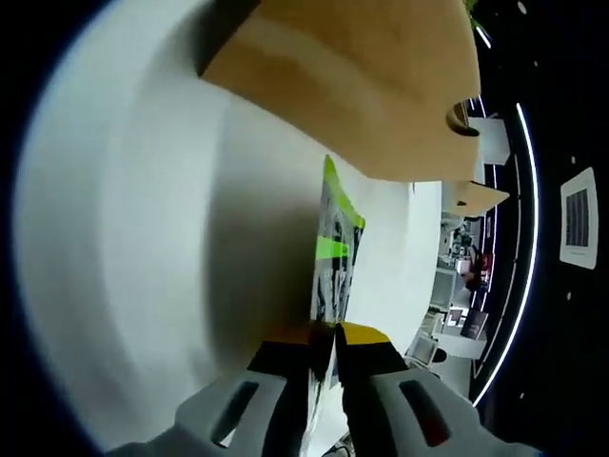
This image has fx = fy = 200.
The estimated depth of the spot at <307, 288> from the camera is 13 centimeters.
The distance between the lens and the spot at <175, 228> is 6 centimeters.
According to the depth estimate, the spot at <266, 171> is 9 centimeters from the camera.
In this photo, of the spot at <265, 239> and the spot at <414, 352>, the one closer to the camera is the spot at <265, 239>.
